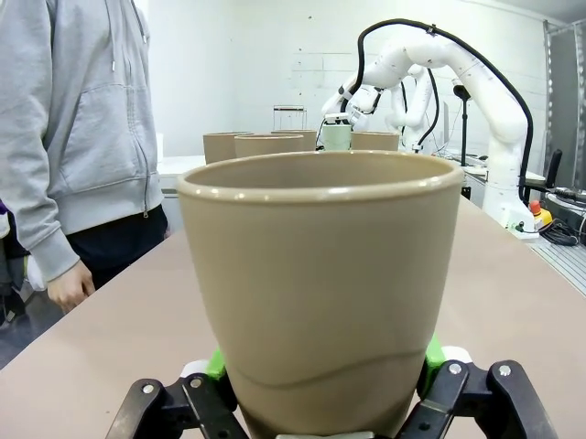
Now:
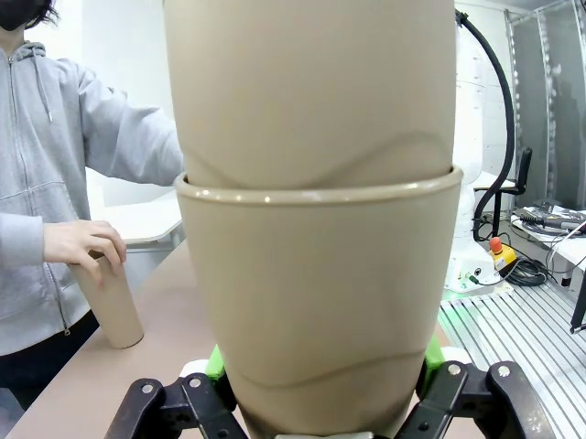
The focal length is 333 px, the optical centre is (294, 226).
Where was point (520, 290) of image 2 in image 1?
[556, 246]
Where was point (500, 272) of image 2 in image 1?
[538, 230]
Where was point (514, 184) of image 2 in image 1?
[542, 179]
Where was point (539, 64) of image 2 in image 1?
[573, 75]
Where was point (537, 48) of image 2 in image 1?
[571, 60]
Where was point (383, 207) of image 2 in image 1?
moved
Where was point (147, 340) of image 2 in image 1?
hidden
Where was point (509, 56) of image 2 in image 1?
[545, 65]
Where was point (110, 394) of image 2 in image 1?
hidden
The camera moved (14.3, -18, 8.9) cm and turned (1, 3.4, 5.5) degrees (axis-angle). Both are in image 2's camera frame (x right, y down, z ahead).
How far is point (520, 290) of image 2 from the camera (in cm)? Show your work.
Same point in image 1: (556, 246)
Lens distortion: too large to triangulate
Estimated depth ≈ 77.2 cm
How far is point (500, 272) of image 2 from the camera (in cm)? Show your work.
Same point in image 1: (538, 230)
Lens distortion: too large to triangulate
Estimated depth ≈ 86.0 cm
